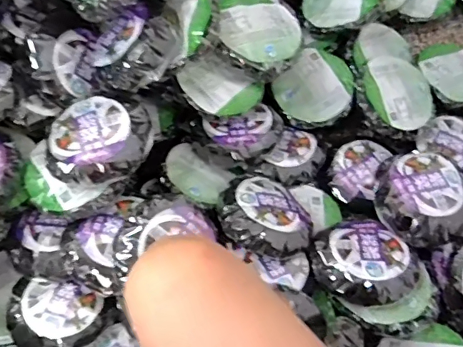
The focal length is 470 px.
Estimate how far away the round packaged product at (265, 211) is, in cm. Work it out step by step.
Edge pixels: (217, 215), (310, 215)
Actual span ≈ 14.6 cm
Span in the image = 310 - 217 = 93 px
Distance = focal length × actual span / span in the image = 470 × 14.6 / 93 = 73.8 cm
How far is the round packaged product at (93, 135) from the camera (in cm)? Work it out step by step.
Edge pixels: (46, 141), (153, 140)
Actual span ≈ 15.9 cm
Span in the image = √((153 - 46)² + (141 - 140)²) = 107 px
Distance = focal length × actual span / span in the image = 470 × 15.9 / 107 = 69.8 cm
